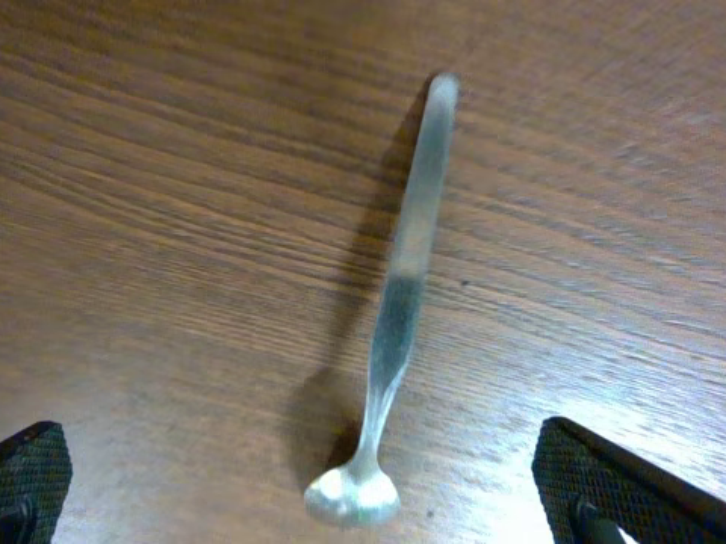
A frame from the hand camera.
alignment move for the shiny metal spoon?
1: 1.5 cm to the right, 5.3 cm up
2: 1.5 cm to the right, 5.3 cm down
2

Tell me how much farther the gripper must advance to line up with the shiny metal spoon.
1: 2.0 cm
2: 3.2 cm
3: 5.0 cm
2

